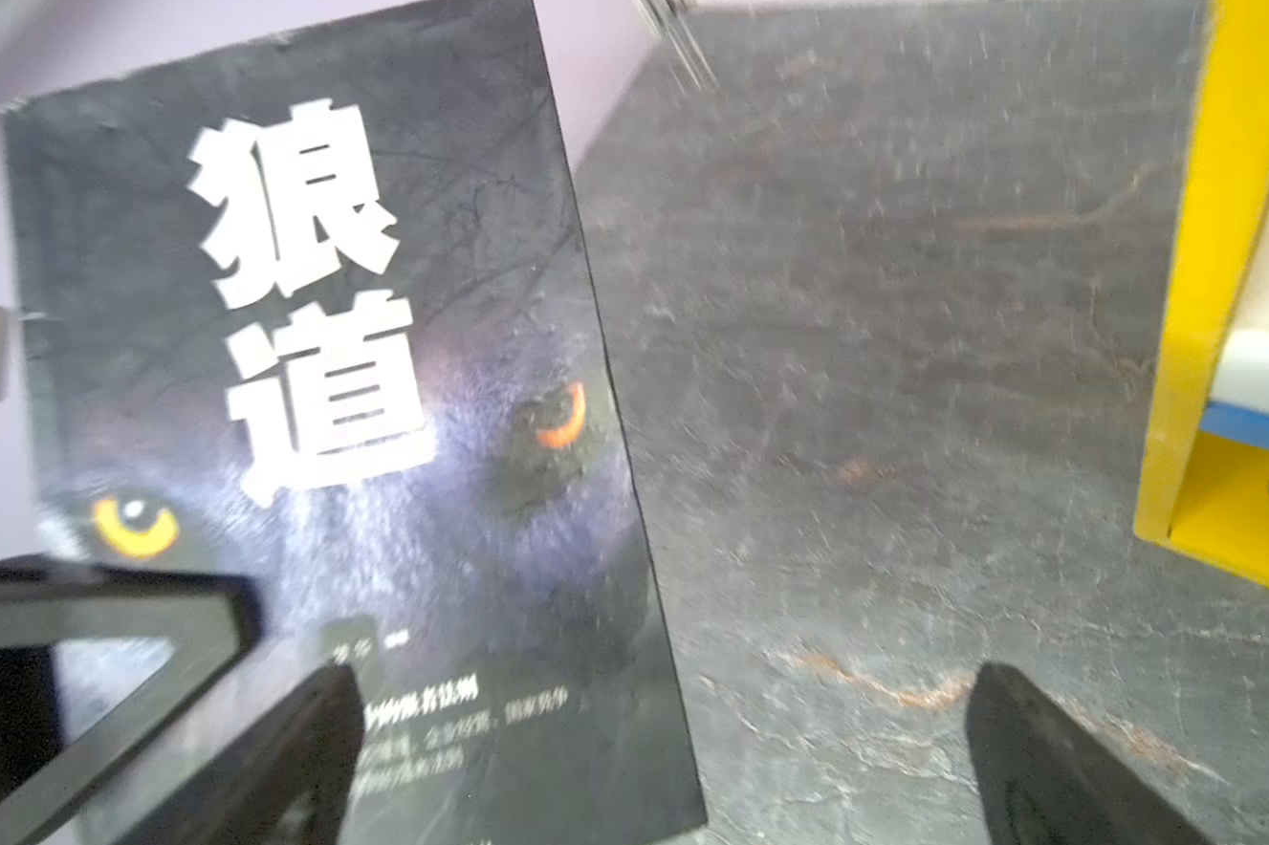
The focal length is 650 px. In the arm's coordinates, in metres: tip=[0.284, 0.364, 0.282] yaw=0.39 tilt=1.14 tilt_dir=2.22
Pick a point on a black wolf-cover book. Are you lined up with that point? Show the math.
Black wolf-cover book: at (324, 396)
Where the gripper would land if it went straight down: (964, 769)
Error right in the picture ≈ -0.093 m
Error up in the picture ≈ 0.071 m
Picture right, in the arm's axes = (cos(yaw), sin(yaw)) = (cos(0.39), sin(0.39)) = (0.925, 0.380)
Picture up, in the arm's axes = (-sin(yaw), cos(yaw)) = (-0.380, 0.925)
Move = error right · picture right + error up · picture up = -0.093 · (0.925, 0.380) + 0.071 · (-0.380, 0.925) = (-0.113, 0.030) m
New position = tip + move = (0.284, 0.364) + (-0.113, 0.030) = (0.171, 0.394) m
Distance to move = √((-0.113)² + 0.030²) = 0.117 m
Lined up (within 0.02 m)? 0.117 ≥ 0.02, so no
